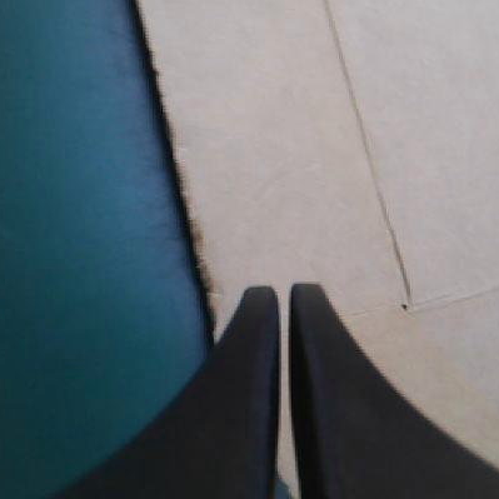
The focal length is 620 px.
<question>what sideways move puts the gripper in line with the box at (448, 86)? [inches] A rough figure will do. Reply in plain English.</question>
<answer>The side-to-side move that centers the gripper on the box at (448, 86) is 4 in to the right.</answer>
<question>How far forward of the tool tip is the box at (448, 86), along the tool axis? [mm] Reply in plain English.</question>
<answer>The fingertips would draw level with the box at (448, 86) after a forward move of 229 mm.</answer>
